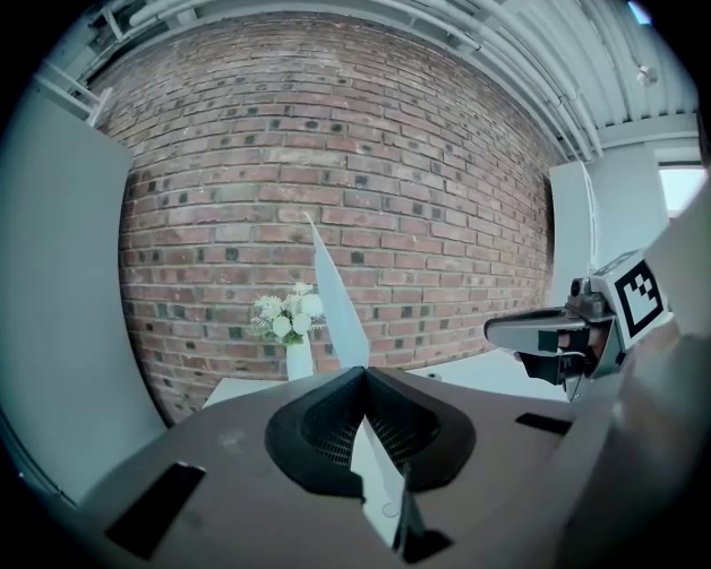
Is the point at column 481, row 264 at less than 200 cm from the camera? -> Yes.
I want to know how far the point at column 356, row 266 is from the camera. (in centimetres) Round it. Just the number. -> 50
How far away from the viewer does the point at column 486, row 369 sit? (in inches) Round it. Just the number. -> 22
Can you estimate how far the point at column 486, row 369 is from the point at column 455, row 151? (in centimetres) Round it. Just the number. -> 90
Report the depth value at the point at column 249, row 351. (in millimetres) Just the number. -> 461
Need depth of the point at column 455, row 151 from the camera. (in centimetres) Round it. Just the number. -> 52
